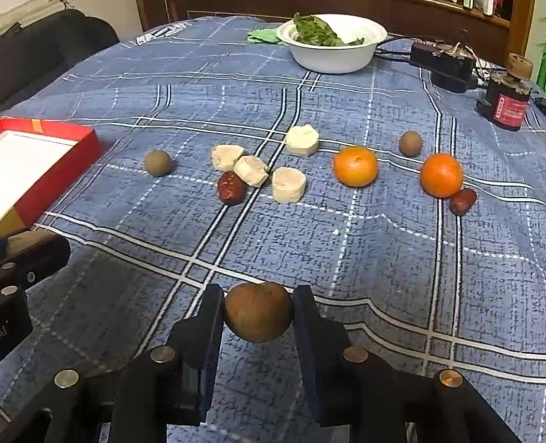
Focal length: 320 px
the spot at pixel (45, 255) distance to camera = 0.13m
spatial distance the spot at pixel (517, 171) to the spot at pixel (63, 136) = 0.47m
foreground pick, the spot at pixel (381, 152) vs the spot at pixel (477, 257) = The spot at pixel (477, 257)
